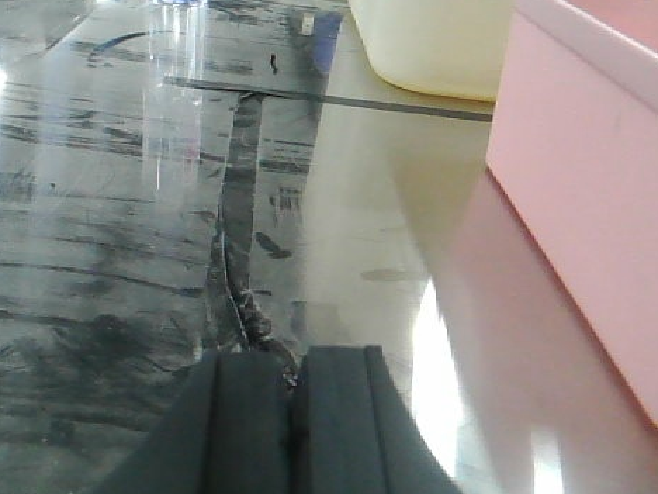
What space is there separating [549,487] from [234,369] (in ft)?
0.45

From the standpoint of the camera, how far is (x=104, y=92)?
40.7 centimetres

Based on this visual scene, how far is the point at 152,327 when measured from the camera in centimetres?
22.9

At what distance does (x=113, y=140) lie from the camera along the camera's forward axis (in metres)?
0.35

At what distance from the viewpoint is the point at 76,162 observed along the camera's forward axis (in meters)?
0.32

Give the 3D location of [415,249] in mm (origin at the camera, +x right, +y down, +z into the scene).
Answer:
(37, 1, 302)

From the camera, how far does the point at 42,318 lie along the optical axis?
222 mm

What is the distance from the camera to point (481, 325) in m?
0.26

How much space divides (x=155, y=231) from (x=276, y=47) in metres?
0.32

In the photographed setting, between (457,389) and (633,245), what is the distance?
7.7 centimetres

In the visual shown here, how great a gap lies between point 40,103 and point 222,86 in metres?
0.12

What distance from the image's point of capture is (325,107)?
444 mm

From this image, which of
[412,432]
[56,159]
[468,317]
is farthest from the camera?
[56,159]

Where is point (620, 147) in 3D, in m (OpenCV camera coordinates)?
(0.101, -0.035, 0.248)

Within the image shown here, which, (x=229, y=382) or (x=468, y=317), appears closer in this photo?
(x=229, y=382)

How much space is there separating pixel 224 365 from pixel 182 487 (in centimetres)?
2.6

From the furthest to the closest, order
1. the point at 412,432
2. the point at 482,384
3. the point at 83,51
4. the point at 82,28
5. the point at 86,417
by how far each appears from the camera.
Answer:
the point at 82,28, the point at 83,51, the point at 482,384, the point at 86,417, the point at 412,432

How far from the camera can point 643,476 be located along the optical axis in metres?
0.21

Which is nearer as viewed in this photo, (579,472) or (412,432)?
(412,432)

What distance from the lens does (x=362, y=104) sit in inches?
18.05

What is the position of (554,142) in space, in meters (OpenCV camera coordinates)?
(0.097, -0.045, 0.304)

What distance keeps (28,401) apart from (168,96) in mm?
266
